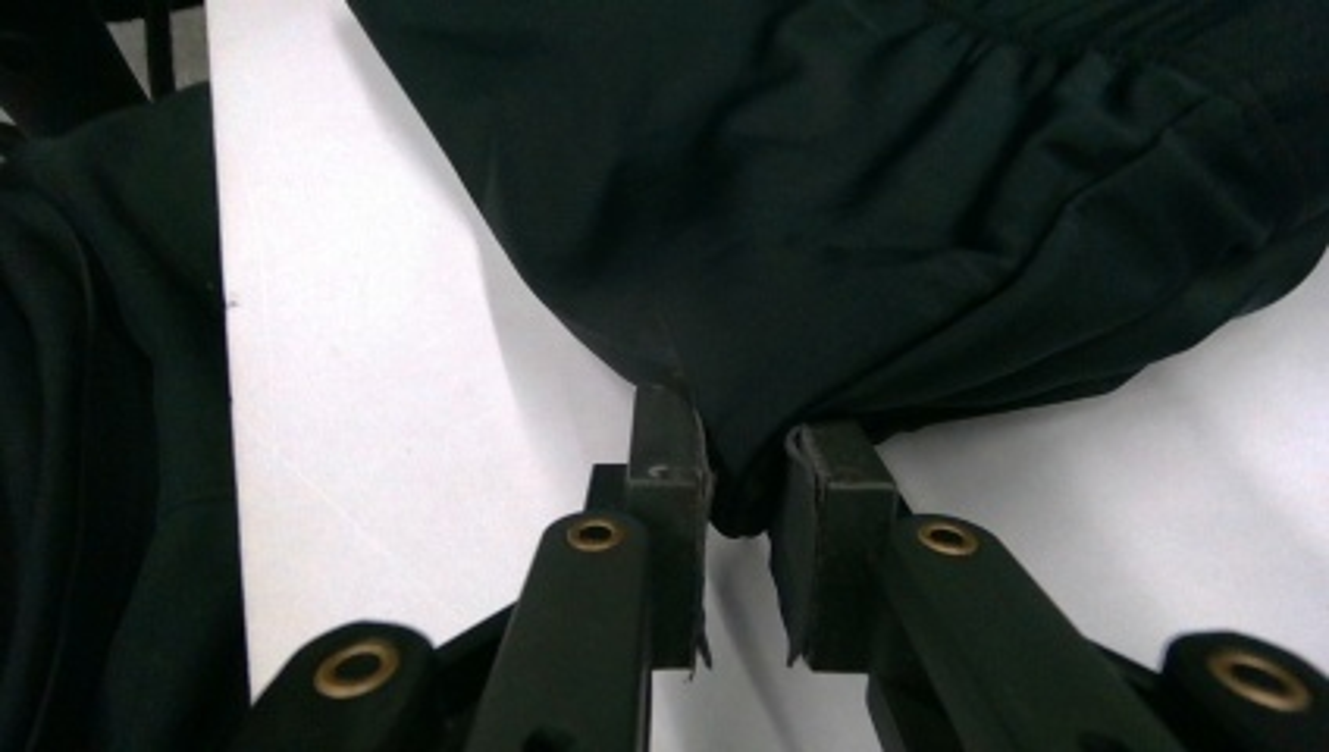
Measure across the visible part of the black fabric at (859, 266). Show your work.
Physical size ≈ 11.4 cm
Edge pixels: (518, 266), (1311, 266)
Size in the image = 1311 − 518 = 793 px
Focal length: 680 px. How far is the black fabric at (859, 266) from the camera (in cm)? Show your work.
Distance = focal length × physical size ÷ size in the image = 680 × 11.4 ÷ 793 = 9.8 cm
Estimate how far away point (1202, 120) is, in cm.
8.2
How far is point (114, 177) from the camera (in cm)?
27.1
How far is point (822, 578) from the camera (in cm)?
7.2
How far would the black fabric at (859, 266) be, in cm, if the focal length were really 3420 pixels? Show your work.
Distance = focal length × physical size ÷ size in the image = 3420 × 11.4 ÷ 793 = 49.2 cm
